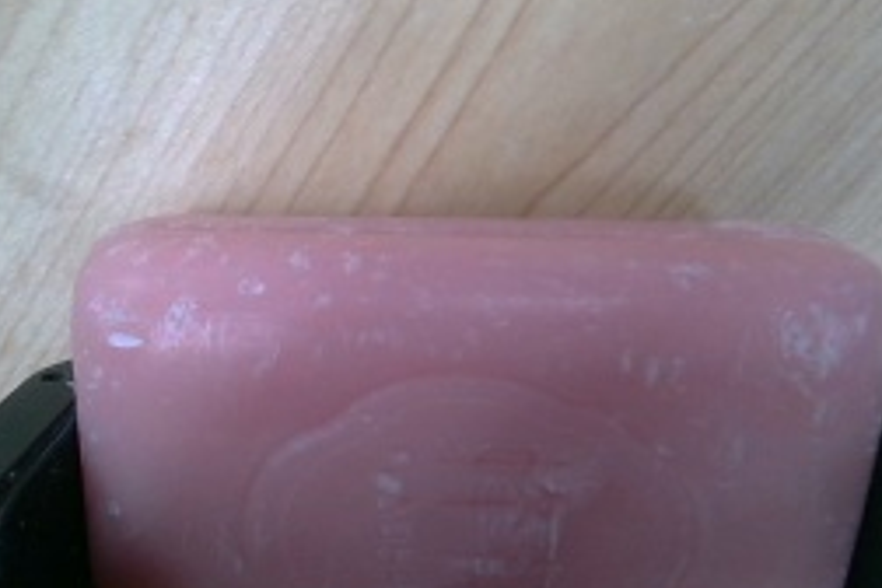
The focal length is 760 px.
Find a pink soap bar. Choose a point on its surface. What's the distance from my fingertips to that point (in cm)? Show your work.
Where the fingertips would meet: at (432, 395), depth ≈ 11.2 cm
Pink soap bar: at (481, 442), depth ≈ 6.9 cm
Ahead = object depth − fingertip depth = 6.9 − 11.2 = -4.3 cm
Right of the fingertips ≈ 0.1 cm
Down from the fingertips ≈ 0.4 cm
Distance = √(ahead² + right² + down²) = √((-4.3)² + 0.1² + 0.4²) = 4.3 cm
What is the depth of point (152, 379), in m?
0.070
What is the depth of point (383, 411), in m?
0.068
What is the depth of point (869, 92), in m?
0.088
